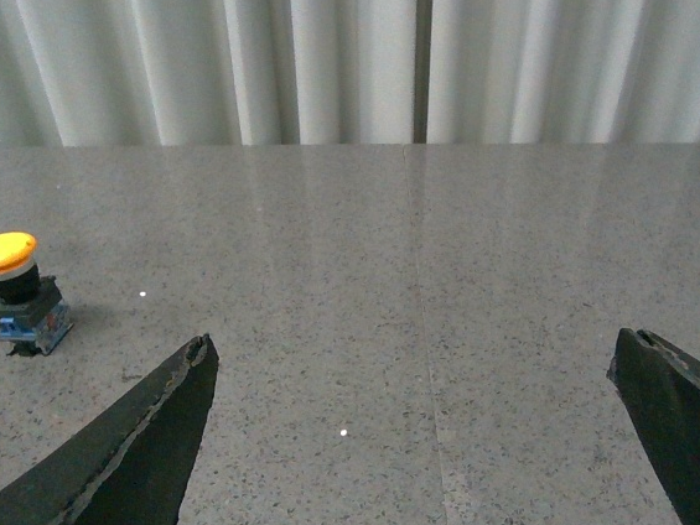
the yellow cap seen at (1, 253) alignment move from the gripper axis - 23 cm to the left; 9 cm down
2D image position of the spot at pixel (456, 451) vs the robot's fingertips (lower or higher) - lower
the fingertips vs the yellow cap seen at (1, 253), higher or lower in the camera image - lower
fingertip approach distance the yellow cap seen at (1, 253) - 18 cm
